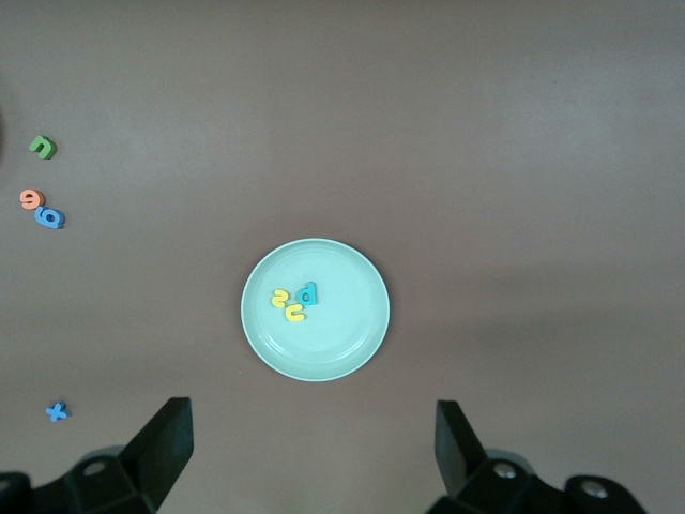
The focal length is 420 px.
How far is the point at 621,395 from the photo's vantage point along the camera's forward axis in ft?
1.989

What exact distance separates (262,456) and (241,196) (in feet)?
1.266

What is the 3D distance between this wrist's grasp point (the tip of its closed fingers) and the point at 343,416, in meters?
0.476

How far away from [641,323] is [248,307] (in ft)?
1.828

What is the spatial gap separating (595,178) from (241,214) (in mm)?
480

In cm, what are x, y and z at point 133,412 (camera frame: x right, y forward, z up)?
(-31.3, 60.6, -22.7)

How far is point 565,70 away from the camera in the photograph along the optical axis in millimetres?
532

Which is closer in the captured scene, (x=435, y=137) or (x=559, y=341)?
(x=435, y=137)

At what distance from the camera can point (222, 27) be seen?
1.701 feet

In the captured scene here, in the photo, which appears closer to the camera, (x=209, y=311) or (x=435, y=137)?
(x=435, y=137)

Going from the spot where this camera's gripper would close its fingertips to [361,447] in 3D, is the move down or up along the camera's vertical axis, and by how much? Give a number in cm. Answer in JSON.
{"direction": "down", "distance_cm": 22.2}

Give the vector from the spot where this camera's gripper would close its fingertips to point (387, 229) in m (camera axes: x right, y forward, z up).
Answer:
(0.069, 0.399, 0.099)

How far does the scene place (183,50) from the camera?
522 mm

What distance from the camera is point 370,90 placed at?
53.3 centimetres

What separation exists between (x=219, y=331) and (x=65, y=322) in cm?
21.9

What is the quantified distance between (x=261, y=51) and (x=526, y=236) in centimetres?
42.6

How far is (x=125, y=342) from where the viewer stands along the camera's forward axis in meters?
0.587

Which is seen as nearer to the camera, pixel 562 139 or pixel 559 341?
pixel 562 139

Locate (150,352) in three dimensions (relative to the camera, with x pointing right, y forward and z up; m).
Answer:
(-0.279, 0.590, -0.135)

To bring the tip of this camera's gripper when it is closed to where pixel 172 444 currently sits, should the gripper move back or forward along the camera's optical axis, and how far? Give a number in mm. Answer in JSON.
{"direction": "back", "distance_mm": 31}

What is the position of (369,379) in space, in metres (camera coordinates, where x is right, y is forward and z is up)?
(0.035, 0.599, -0.175)

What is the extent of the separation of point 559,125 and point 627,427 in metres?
0.457

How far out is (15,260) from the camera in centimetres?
56.4

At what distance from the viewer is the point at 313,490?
0.628 meters

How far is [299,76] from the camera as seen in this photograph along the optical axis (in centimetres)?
52.9
